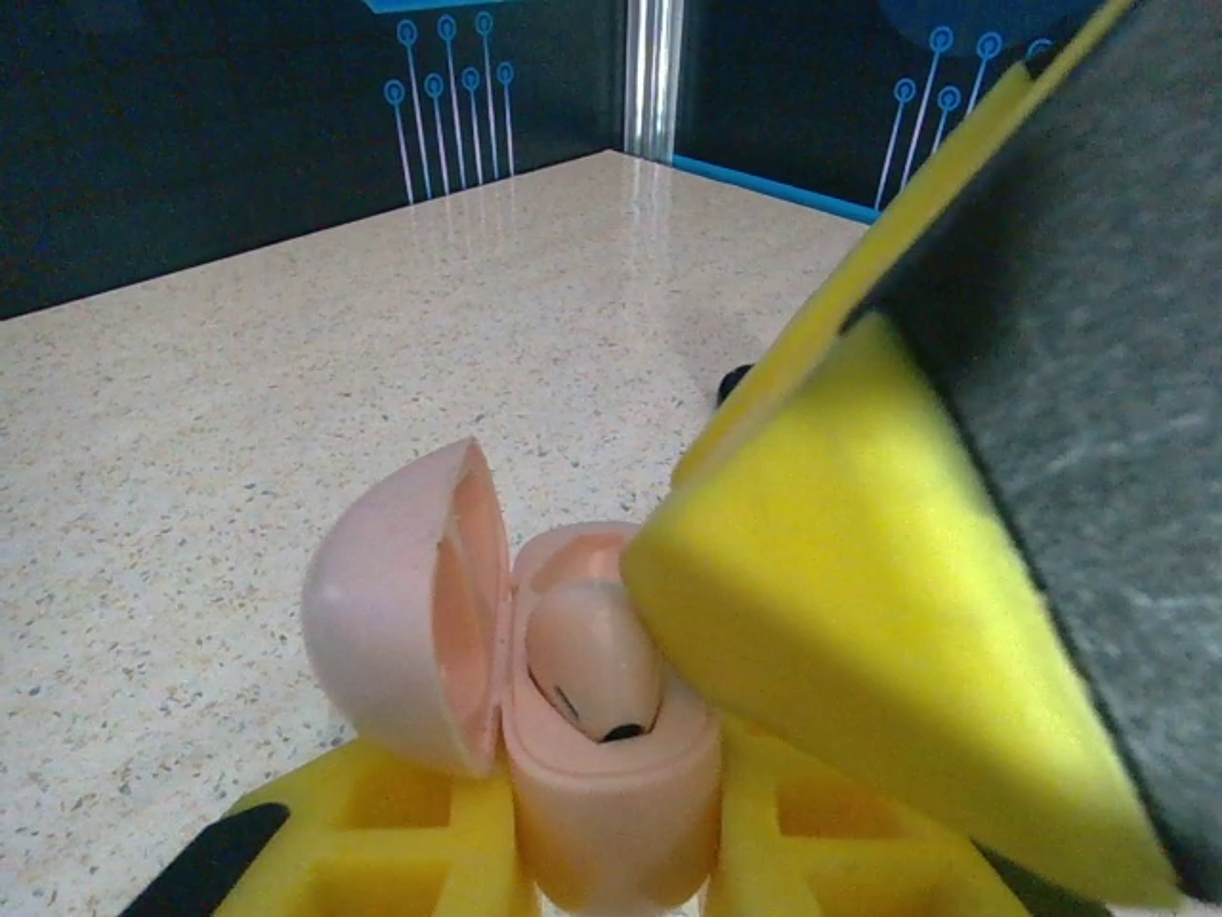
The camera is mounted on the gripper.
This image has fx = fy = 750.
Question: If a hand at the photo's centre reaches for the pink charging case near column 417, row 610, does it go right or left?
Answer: left

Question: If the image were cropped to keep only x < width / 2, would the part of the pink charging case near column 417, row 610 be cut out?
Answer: no

